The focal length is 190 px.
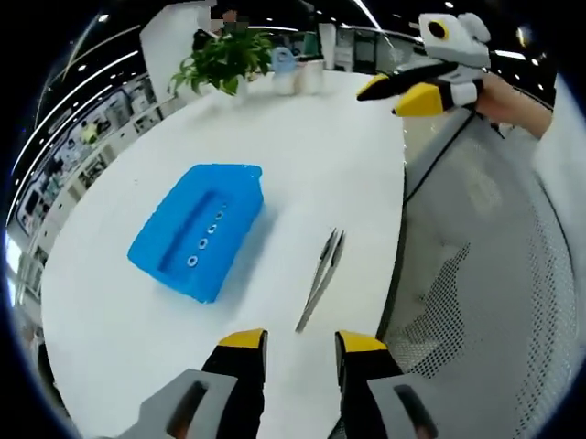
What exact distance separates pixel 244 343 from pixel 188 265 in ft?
0.538

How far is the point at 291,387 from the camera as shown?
132 mm

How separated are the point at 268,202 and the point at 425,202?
224mm

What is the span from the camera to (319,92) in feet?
1.926

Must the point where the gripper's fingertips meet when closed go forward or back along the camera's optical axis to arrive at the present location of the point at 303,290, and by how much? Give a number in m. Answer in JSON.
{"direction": "forward", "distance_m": 0.072}

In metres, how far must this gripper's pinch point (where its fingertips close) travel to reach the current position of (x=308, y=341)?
0.056

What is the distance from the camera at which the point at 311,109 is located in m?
0.474

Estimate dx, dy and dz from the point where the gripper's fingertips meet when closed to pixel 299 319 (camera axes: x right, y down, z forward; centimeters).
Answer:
(-0.7, 2.0, 5.5)

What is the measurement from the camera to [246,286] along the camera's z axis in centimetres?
19.2

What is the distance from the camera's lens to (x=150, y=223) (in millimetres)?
183

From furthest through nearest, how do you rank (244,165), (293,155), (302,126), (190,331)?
(302,126)
(293,155)
(244,165)
(190,331)

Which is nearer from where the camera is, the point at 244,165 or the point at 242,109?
the point at 244,165

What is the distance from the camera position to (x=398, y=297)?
0.196m

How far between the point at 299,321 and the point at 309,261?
6.5 centimetres

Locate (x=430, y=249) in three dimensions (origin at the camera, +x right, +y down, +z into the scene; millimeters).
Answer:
(157, 16, 202)

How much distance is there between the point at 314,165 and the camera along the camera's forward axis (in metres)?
0.303

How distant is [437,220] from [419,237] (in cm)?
3.4

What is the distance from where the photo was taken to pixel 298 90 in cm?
56.7

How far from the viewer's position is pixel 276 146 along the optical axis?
0.348 m

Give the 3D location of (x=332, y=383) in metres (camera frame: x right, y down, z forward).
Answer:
(0.025, 0.129, 0.133)

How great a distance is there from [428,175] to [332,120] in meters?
0.291

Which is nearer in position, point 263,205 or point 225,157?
point 263,205

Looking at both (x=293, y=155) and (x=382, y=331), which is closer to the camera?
(x=382, y=331)

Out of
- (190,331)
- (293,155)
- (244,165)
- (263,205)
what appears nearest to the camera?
(190,331)

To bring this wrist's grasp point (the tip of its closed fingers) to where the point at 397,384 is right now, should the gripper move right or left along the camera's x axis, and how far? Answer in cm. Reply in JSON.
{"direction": "right", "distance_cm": 3.1}

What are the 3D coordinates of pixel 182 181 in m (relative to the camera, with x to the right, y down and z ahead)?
(-0.169, -0.077, 0.223)

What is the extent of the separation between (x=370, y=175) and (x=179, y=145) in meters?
0.505
